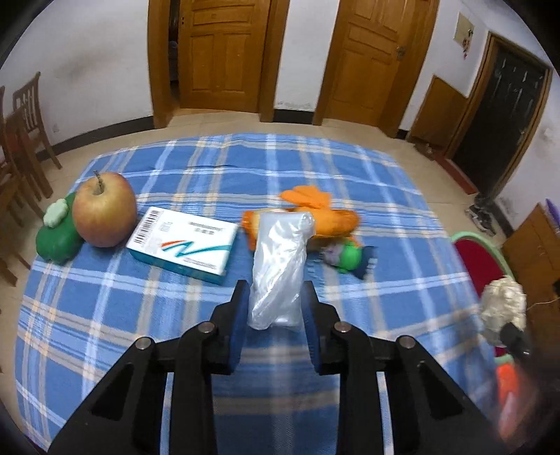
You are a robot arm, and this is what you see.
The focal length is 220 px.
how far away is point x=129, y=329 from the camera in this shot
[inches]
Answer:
4.9 inches.
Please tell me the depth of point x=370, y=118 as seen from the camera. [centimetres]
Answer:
194.1 centimetres.
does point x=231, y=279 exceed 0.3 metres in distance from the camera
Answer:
No.
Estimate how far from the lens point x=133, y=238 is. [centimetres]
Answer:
15.4 centimetres.
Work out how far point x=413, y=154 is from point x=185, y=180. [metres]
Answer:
2.248 metres.
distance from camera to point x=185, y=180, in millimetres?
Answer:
233 millimetres.
